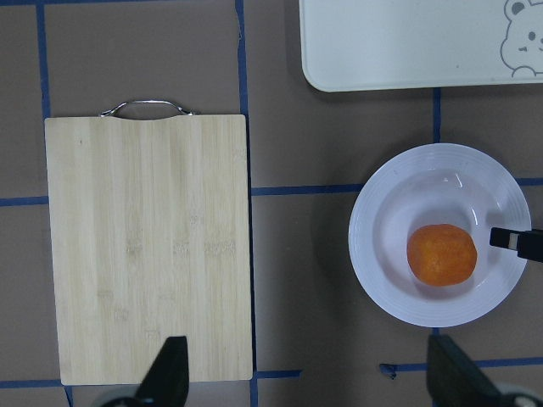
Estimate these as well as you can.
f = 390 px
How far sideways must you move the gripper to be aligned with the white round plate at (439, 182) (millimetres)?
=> The TCP must translate sideways to align with the white round plate at (439, 182), by 191 millimetres right.
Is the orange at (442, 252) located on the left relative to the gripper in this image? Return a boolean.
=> False
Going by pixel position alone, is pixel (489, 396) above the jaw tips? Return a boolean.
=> False.
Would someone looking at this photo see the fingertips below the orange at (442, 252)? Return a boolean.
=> True.
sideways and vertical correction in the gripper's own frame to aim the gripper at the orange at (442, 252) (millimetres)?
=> To center the orange at (442, 252) on the tool axis, the gripper moves 175 millimetres right and 24 millimetres down.
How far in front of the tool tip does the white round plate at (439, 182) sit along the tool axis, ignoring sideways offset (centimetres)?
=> For the fingertips to be even with the white round plate at (439, 182), the arm must advance 32.7 centimetres.
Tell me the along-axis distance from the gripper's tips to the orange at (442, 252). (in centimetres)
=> The axial distance from the jaws to the orange at (442, 252) is 27.4 centimetres.
